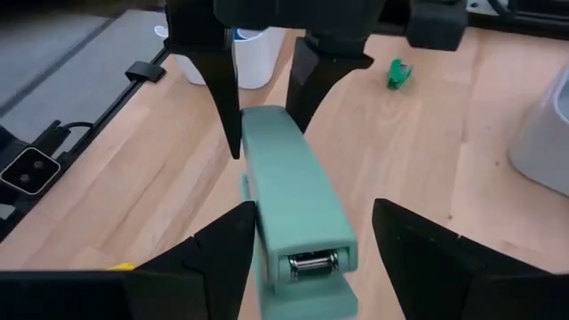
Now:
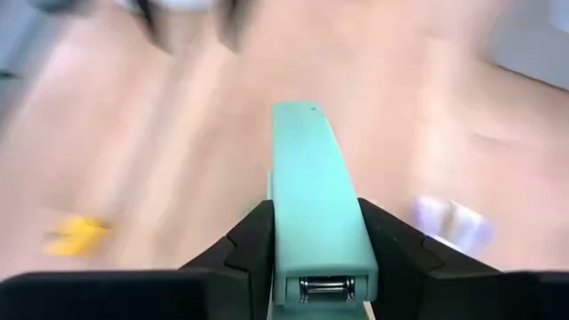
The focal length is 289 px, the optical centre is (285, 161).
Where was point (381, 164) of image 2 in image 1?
hidden
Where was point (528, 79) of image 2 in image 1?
[557, 193]
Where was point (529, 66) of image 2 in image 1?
[557, 182]
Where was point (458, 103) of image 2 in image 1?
[486, 207]
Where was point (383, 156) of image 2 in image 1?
hidden
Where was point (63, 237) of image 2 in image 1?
hidden
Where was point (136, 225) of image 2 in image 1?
hidden
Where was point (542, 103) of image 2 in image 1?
out of view
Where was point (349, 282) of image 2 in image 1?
moved
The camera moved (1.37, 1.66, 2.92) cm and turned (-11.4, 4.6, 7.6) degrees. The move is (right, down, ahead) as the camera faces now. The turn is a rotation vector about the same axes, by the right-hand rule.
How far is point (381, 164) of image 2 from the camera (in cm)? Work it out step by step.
In image 1: hidden, so can't triangulate
Estimated depth ~ 24.8 cm
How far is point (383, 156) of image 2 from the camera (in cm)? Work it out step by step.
In image 1: hidden, so can't triangulate
Estimated depth ~ 25.0 cm
